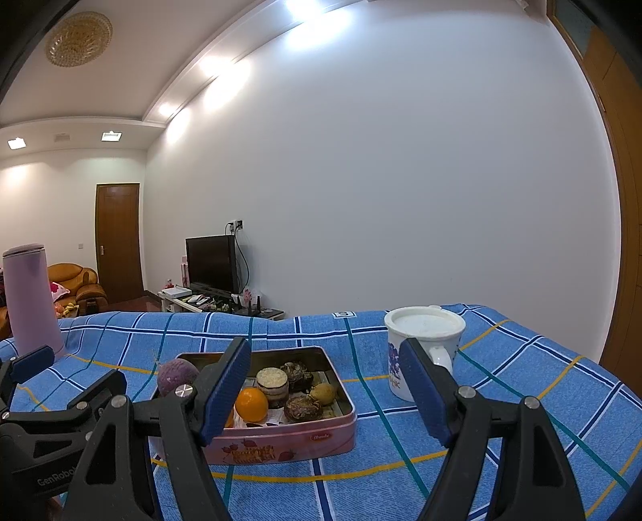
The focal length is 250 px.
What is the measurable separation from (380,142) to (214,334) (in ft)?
4.05

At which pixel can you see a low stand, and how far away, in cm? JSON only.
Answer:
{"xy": [176, 302], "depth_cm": 190.3}

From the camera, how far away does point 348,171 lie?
1.29 metres

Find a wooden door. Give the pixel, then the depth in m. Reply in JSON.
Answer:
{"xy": [118, 240], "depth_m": 3.167}

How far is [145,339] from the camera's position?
1.113ft

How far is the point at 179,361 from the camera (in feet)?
0.71

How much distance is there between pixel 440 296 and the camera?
111.2 centimetres

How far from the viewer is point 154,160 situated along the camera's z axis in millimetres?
3019

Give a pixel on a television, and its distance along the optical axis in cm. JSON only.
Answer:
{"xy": [211, 264], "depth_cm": 190.0}

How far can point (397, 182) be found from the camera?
45.30 inches

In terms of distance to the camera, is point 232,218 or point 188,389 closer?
point 188,389

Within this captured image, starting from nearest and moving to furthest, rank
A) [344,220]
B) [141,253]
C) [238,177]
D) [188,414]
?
[188,414] → [344,220] → [238,177] → [141,253]

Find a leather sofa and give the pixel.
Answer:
(76, 280)

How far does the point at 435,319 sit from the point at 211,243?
6.314ft

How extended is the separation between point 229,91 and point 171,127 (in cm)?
157.0

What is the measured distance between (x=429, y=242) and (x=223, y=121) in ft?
6.97

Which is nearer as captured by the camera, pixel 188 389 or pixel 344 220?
pixel 188 389

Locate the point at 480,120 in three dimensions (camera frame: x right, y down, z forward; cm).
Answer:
(75.4, -75.3, 83.0)

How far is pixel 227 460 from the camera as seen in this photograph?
0.17 meters

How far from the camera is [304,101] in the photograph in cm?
137.6

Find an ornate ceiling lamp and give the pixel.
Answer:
(79,38)

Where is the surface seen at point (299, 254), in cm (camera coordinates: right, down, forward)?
(-15.6, -14.0, 156.1)
